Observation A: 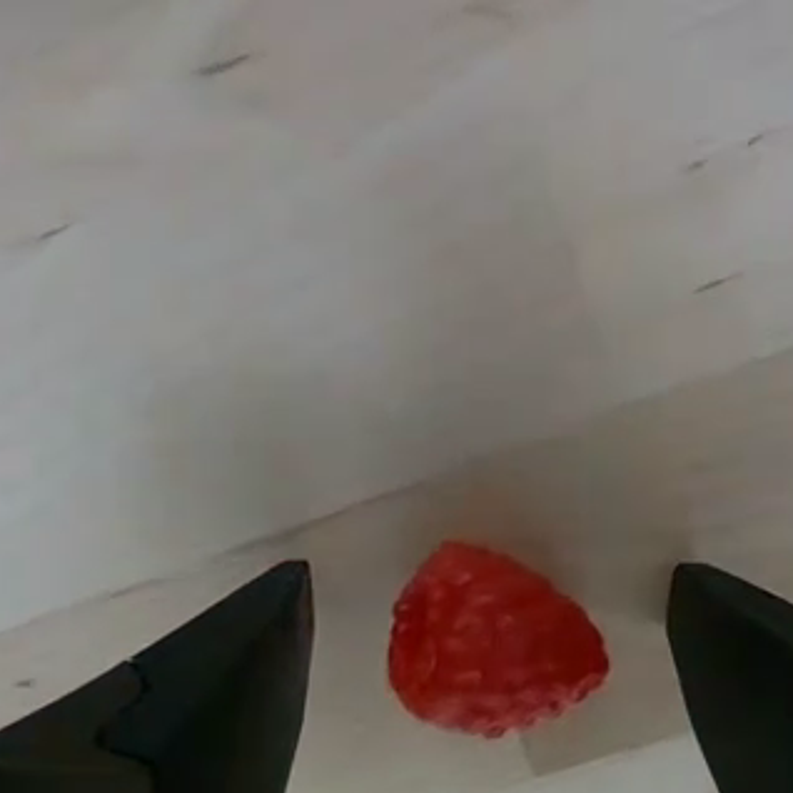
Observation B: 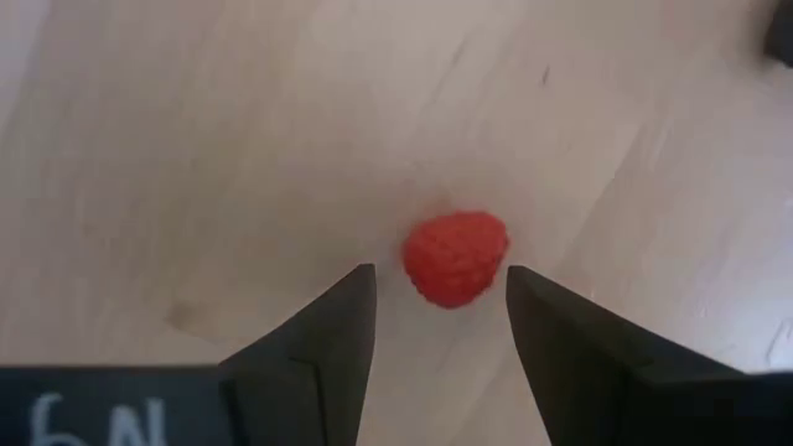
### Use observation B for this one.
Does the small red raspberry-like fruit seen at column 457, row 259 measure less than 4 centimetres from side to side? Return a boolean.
true

